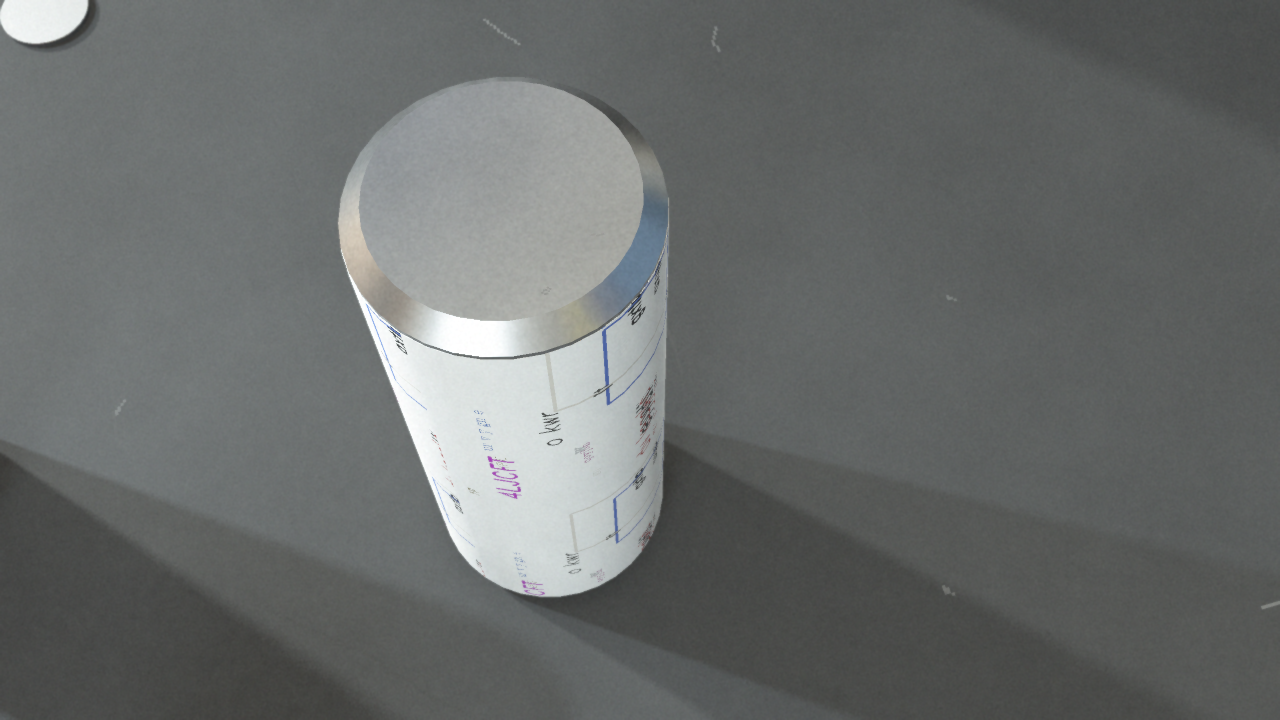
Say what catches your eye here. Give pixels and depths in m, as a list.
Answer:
- can [521,320]: 0.208 m

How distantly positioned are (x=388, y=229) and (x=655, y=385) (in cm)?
6.4

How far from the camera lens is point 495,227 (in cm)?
21.5

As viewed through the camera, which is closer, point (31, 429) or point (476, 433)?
point (476, 433)

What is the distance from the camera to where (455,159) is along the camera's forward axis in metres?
0.221

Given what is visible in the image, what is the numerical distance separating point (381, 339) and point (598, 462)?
0.052m

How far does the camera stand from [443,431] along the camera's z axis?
0.800 ft

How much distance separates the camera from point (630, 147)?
222 millimetres

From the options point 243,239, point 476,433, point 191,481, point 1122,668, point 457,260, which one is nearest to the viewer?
point 457,260

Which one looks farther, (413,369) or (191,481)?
(191,481)

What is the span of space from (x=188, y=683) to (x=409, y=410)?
11.3 cm

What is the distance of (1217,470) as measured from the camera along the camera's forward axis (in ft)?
1.116

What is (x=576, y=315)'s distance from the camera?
0.690ft

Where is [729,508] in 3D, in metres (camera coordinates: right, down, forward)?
(0.022, 0.036, 0.337)

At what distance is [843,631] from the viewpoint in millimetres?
323

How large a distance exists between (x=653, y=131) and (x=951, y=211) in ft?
0.279

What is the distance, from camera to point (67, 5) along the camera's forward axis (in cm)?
40.5

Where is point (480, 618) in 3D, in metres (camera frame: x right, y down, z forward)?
(-0.038, 0.061, 0.325)
